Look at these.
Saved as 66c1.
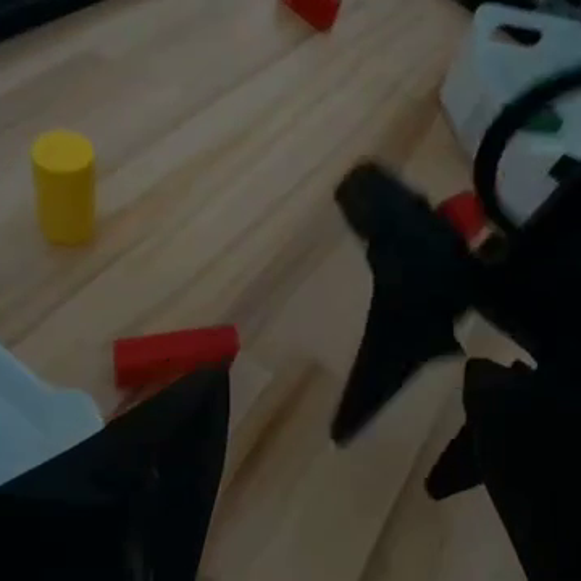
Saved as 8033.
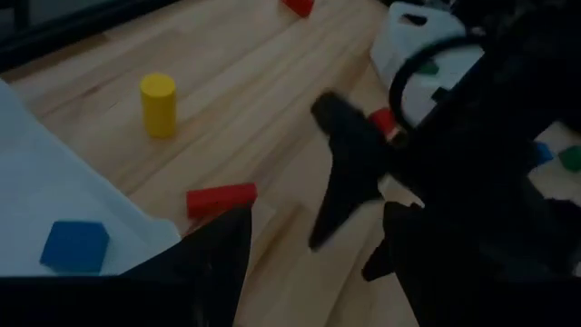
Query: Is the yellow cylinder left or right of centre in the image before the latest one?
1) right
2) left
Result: 2)
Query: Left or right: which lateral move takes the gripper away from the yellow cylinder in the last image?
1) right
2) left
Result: 1)
